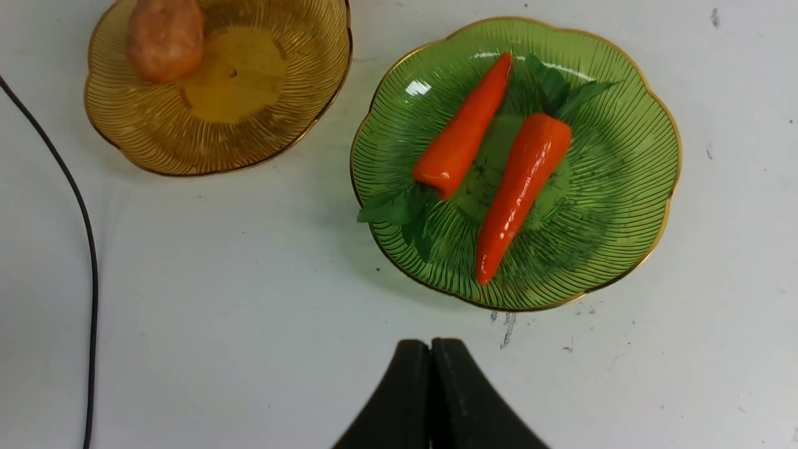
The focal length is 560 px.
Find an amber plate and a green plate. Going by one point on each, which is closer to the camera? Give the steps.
Amber plate: at (203, 125), depth ≈ 52.3 cm
Green plate: at (594, 226), depth ≈ 44.3 cm
Compare the depths: 44.3 < 52.3
Closer to the camera: green plate
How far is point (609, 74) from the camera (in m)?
0.46
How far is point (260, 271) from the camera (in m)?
0.47
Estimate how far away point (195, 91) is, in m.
0.54
